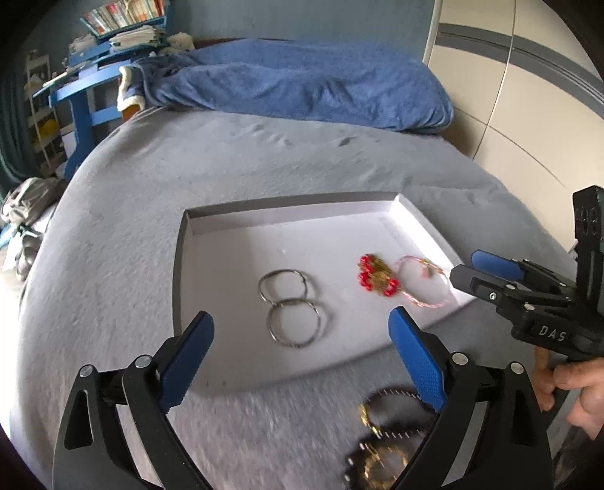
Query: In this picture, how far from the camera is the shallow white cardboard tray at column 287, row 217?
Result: 28.1 cm
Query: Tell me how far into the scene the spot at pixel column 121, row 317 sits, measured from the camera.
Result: 16.3 cm
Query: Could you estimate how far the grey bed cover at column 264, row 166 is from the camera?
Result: 39.3 cm
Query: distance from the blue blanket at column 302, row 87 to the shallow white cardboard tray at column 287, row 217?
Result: 68.6 cm
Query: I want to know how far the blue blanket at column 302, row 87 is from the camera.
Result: 69.4 cm
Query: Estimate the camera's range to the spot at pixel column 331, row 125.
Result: 69.4 cm
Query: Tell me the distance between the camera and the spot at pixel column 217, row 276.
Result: 21.7 cm
